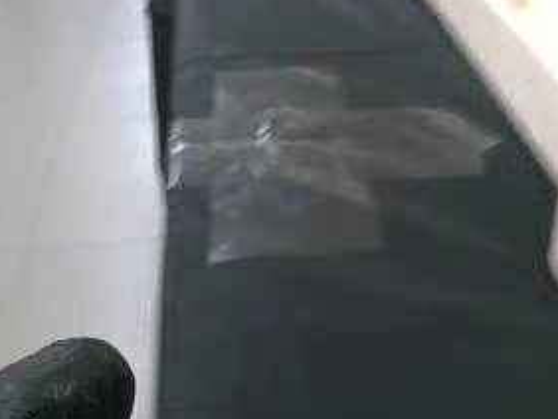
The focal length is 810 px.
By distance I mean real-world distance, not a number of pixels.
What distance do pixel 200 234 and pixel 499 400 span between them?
11.7cm

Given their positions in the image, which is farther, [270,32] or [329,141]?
[270,32]

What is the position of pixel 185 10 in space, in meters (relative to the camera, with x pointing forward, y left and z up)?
(0.469, 0.053, 0.113)

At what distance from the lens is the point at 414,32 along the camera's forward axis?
427mm

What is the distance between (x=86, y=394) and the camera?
8.6cm

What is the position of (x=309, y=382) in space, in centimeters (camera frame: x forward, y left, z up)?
(21.1, -0.8, -4.7)

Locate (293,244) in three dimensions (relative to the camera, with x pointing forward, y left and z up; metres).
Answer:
(0.268, -0.005, -0.012)

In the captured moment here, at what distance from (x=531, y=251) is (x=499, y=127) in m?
0.093

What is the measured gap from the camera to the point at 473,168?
1.009 ft

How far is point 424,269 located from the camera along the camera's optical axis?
25.3 centimetres

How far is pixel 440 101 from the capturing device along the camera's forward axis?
35.8cm

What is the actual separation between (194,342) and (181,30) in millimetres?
258

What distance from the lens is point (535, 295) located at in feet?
0.782

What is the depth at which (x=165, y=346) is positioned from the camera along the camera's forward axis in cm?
22.9

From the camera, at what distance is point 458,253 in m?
0.260

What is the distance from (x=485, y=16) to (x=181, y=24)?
0.172 m

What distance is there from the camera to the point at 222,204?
0.291m

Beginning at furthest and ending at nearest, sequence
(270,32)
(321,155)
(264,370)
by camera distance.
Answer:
(270,32)
(321,155)
(264,370)

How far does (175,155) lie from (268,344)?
0.122 m

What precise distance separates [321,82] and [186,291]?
165mm

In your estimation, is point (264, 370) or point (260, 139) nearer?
point (264, 370)

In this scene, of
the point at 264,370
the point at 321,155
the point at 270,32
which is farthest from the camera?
the point at 270,32
